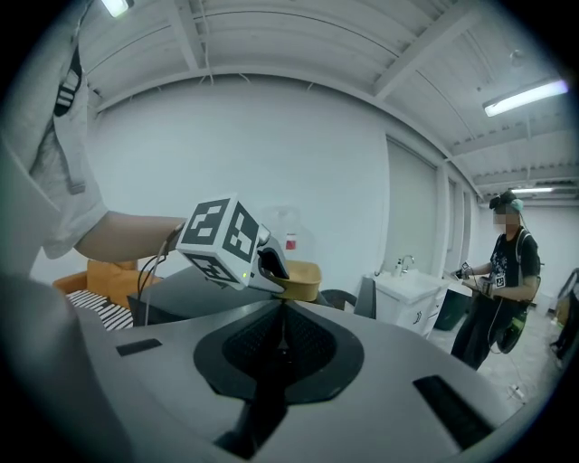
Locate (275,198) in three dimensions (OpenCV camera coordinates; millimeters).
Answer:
(-106, -260, 1061)

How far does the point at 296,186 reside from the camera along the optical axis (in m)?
1.083

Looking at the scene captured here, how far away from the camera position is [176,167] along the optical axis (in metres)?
0.916

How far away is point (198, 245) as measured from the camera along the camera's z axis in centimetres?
11.4

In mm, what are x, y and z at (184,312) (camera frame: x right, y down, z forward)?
(-165, 128, 166)

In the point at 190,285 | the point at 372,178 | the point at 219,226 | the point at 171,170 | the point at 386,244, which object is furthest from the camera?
the point at 386,244

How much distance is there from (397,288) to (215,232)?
135.3 cm

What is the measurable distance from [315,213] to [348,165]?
0.586 meters

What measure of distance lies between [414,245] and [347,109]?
6.358 feet

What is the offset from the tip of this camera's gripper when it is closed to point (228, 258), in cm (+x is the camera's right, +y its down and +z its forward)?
(-4.9, -2.8, 1.3)

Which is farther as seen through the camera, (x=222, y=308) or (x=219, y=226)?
(x=222, y=308)

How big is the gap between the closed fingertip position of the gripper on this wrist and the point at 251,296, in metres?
0.195

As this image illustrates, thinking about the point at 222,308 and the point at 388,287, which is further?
the point at 388,287

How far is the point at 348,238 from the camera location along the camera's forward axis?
1178 millimetres

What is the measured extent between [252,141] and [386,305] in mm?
1764

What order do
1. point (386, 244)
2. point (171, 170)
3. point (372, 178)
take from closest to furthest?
point (171, 170), point (372, 178), point (386, 244)

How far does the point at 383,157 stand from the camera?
1.216 m

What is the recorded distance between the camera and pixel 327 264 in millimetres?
1157

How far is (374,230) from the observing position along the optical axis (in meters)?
1.224

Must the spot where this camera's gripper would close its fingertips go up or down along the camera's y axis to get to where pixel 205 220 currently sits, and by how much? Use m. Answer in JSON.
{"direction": "up", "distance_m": 0.064}

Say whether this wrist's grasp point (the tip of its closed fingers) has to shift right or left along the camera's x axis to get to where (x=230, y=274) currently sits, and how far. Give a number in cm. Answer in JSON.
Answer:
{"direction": "left", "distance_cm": 5.3}

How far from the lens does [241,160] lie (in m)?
1.004

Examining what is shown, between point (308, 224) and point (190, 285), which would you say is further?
point (308, 224)

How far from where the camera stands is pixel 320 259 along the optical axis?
1.145 meters

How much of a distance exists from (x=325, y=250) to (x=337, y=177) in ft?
2.163

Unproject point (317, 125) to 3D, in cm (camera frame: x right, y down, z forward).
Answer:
(27.4, -99.9, 108.6)

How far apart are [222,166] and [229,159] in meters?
0.083
